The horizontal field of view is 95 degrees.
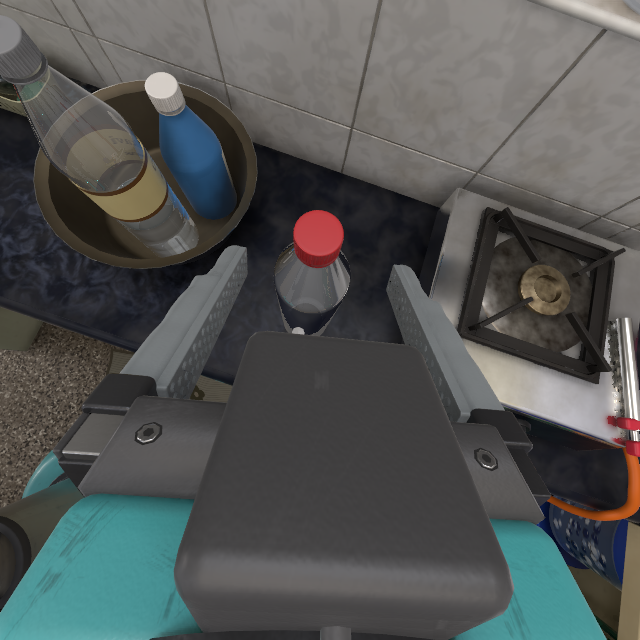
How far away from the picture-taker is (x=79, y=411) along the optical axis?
115.1 centimetres

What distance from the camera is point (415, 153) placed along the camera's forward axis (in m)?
0.441

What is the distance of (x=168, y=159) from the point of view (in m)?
0.365

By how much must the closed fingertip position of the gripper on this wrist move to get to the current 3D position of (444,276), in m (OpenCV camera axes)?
(0.176, -0.033, 0.246)

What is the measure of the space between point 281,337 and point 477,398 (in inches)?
2.68

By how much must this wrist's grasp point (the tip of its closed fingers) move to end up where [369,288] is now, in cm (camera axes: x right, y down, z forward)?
(8.4, -2.4, 32.7)

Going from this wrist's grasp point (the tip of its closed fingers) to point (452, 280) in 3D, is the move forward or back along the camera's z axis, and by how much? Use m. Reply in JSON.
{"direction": "forward", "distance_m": 0.246}

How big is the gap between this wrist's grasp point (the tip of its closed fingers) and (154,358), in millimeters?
103

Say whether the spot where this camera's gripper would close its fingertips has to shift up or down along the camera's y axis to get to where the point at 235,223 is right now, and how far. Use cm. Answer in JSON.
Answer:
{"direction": "up", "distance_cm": 10.4}

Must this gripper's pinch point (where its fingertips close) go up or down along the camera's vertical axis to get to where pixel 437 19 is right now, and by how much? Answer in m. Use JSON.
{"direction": "up", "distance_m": 0.267}

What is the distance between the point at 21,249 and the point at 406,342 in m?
0.617

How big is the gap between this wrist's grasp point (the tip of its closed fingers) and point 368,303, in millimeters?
332

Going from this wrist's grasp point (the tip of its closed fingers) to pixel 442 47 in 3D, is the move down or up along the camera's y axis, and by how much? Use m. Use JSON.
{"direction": "up", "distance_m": 0.258}

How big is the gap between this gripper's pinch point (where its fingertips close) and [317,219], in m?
0.044

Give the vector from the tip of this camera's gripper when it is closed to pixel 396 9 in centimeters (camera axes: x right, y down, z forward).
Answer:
(7.6, -27.9, 12.4)

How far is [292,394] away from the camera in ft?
0.131

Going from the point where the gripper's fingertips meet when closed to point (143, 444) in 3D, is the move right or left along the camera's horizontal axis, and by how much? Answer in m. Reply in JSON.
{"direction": "left", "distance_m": 0.032}

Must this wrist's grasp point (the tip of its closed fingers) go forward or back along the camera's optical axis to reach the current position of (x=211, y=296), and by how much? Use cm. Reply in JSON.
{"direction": "back", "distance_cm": 5.1}

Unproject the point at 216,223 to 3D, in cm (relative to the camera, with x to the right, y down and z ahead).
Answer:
(-17.4, -16.2, 49.1)

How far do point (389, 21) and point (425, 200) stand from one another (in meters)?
0.273
